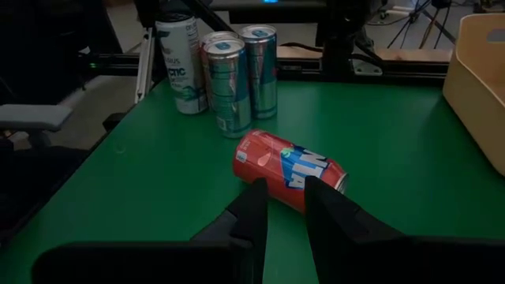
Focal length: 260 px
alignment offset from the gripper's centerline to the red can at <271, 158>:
5 millimetres right; 55 millimetres down
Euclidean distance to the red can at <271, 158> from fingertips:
161 millimetres
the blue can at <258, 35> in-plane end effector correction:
7 millimetres left; 72 millimetres up
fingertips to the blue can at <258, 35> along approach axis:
287 millimetres
